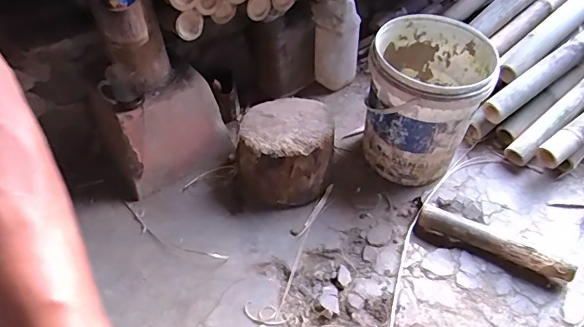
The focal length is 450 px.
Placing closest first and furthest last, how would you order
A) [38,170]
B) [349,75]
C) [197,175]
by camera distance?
[38,170] → [197,175] → [349,75]

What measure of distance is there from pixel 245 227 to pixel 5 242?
926mm

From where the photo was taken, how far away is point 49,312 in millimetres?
246

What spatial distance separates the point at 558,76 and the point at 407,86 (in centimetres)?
63.5

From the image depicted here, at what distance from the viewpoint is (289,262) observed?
1.112m

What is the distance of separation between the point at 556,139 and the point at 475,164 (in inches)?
9.02

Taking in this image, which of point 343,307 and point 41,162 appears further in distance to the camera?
point 343,307

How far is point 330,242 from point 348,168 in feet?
0.807

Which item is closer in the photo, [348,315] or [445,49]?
[348,315]

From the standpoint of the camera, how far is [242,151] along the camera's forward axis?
1.183m

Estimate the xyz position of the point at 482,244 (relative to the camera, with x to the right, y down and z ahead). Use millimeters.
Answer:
(485, 207, 1113)

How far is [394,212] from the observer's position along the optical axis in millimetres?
1222

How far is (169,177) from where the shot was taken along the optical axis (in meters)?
1.243

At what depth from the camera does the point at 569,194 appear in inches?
48.69

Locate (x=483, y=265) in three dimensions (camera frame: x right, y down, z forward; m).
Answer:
(0.484, 0.256, 1.100)

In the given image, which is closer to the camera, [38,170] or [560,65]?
[38,170]

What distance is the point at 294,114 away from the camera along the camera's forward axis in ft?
3.930

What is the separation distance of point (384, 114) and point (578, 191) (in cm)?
63.5

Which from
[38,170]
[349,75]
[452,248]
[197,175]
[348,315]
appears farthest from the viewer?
[349,75]

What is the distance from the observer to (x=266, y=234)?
1.155 metres

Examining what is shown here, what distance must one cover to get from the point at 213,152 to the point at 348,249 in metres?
0.466

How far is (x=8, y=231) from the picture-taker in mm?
255

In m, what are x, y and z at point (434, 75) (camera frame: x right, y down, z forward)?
(0.401, -0.247, 1.256)
